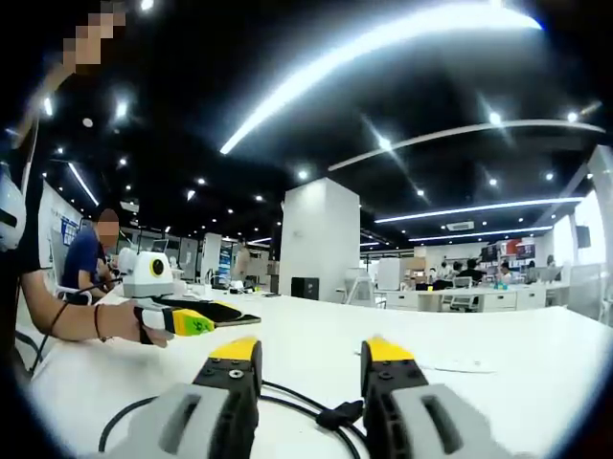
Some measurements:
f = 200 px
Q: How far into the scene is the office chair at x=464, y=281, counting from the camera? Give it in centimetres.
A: Depth: 234.2 cm.
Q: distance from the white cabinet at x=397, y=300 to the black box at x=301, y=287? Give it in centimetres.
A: Just about 132.0 cm.
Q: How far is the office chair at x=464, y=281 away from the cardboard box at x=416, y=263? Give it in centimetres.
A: 88.3 cm or so.
